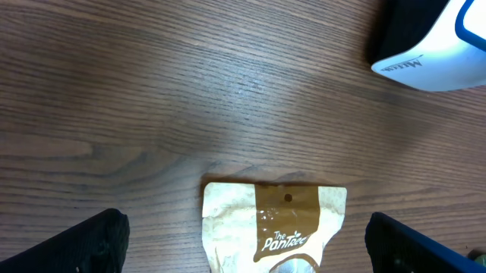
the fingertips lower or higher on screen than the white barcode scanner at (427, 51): lower
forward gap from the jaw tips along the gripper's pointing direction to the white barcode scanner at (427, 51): 5 inches
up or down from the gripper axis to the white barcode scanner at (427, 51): up
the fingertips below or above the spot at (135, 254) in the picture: above
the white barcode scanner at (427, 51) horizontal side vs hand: right
